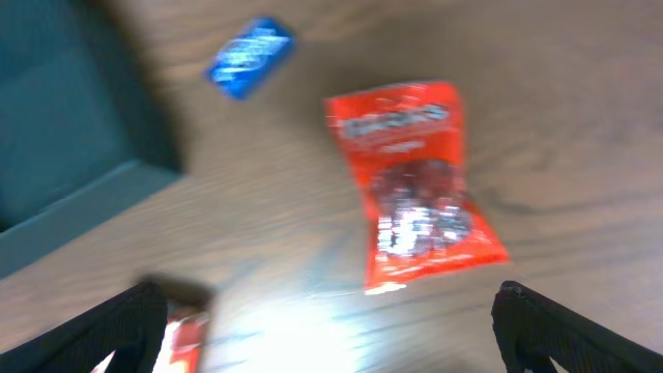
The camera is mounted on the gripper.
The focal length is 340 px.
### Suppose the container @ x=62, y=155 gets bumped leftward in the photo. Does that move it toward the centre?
No.

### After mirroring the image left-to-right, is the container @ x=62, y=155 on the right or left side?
Right.

